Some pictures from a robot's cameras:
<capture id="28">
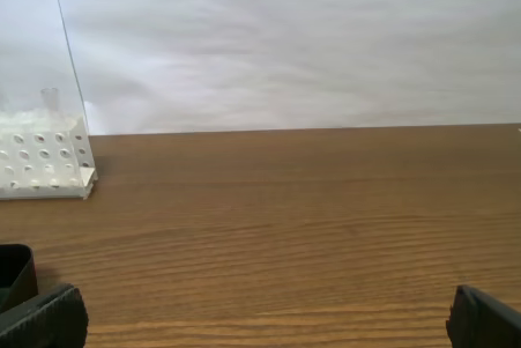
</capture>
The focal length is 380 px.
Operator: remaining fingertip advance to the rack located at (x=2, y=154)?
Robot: 28.7 cm
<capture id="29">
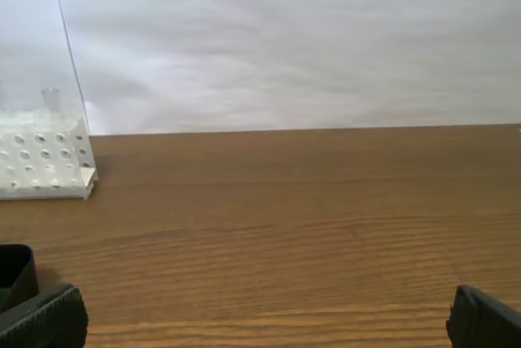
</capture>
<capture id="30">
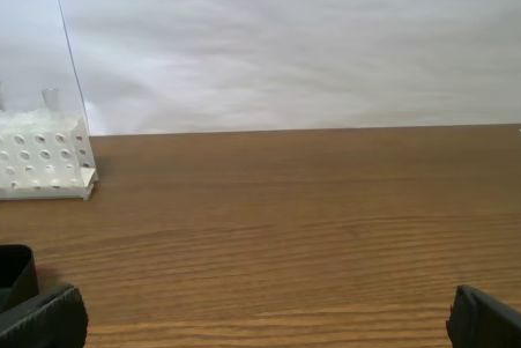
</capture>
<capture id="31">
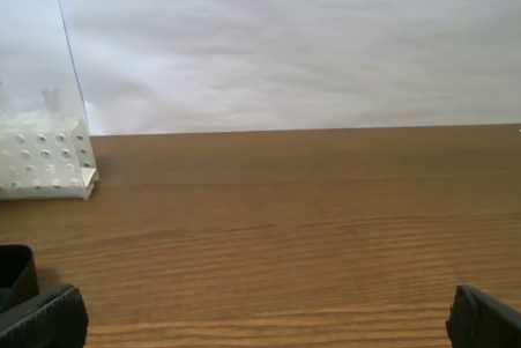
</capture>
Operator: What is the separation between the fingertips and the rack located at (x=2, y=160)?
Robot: 44.9 cm
